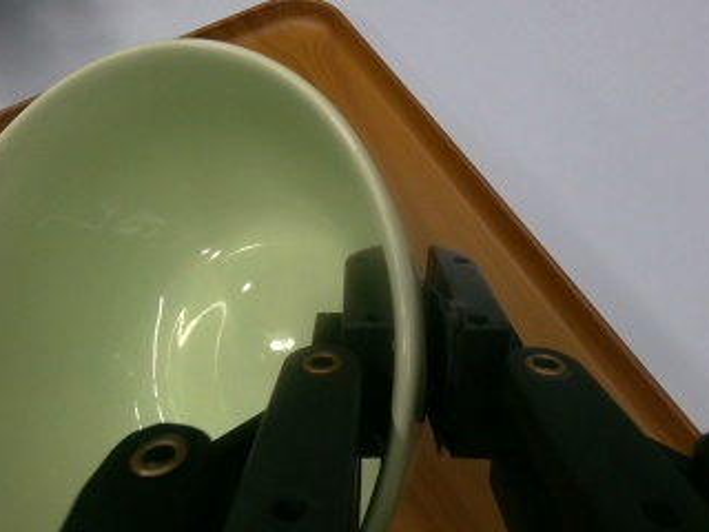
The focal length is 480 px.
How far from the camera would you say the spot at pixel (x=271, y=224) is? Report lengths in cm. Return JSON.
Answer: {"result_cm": 16.9}
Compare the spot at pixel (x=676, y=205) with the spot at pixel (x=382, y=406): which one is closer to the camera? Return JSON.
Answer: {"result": "spot at pixel (x=382, y=406)"}
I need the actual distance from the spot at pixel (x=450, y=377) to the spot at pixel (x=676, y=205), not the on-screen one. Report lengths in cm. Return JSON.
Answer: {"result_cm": 19.1}
